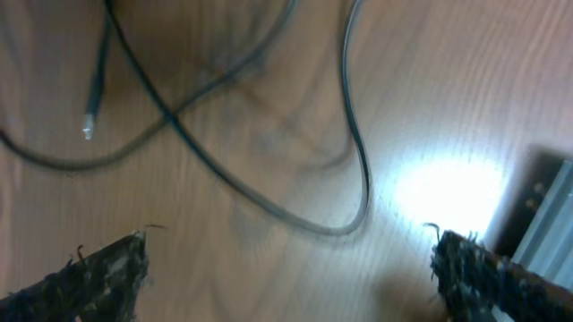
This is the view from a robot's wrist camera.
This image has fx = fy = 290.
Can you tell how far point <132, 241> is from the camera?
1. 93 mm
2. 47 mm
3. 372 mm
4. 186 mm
1
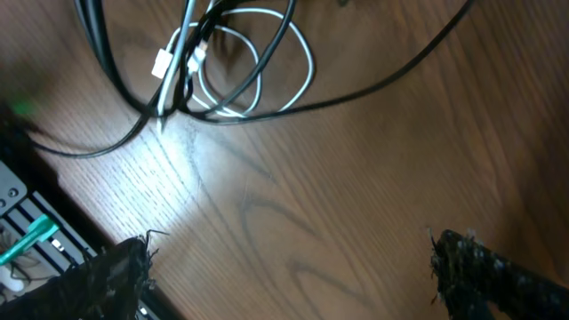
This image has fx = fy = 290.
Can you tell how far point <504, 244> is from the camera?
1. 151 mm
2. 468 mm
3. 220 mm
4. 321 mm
4
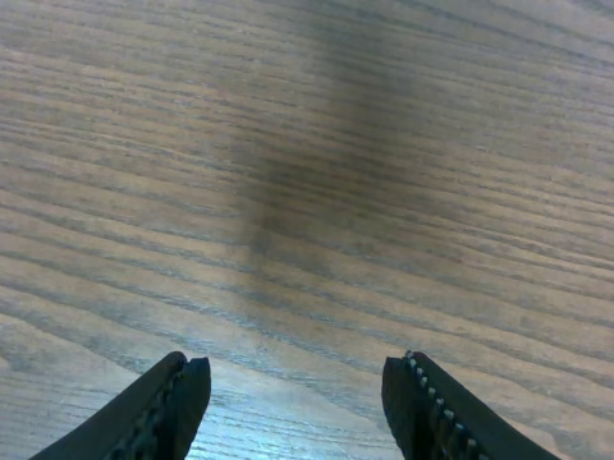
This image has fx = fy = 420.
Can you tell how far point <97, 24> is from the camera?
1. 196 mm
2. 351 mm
1
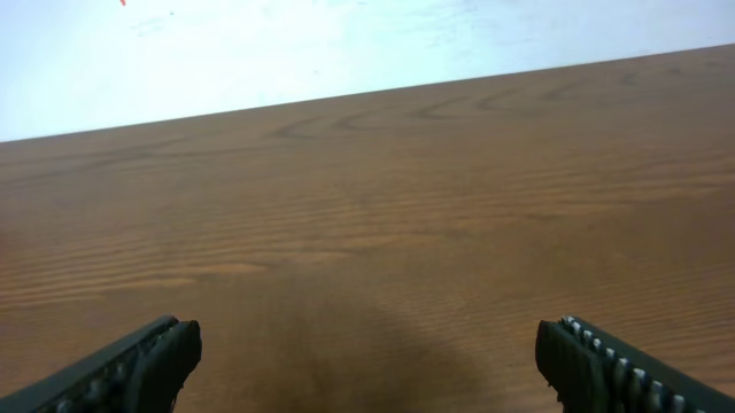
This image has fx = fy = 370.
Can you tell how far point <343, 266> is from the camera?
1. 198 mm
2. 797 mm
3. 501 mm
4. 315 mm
4
